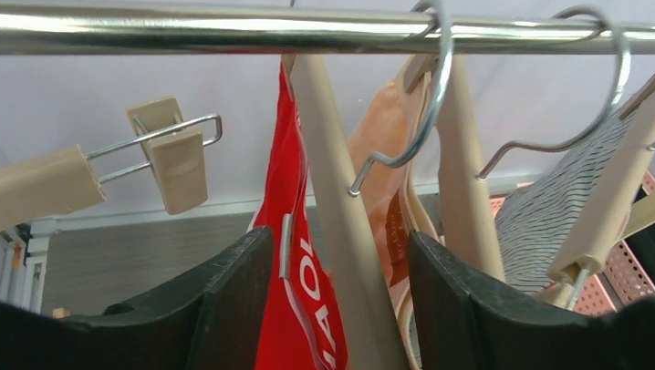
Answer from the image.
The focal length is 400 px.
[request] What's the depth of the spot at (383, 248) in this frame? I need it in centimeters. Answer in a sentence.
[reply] From the viewpoint of this photo, the spot at (383, 248) is 16 cm away.
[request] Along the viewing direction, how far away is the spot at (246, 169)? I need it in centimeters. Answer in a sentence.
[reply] From where the picture was taken, the spot at (246, 169) is about 62 cm away.
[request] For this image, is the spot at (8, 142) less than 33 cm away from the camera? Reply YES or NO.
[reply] NO
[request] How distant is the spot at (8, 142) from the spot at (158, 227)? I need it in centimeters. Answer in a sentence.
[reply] The Euclidean distance from the spot at (158, 227) to the spot at (8, 142) measures 23 cm.
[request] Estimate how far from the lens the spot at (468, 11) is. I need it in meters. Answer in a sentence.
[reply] The spot at (468, 11) has a depth from the camera of 0.46 m.
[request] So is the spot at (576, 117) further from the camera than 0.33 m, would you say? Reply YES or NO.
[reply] YES
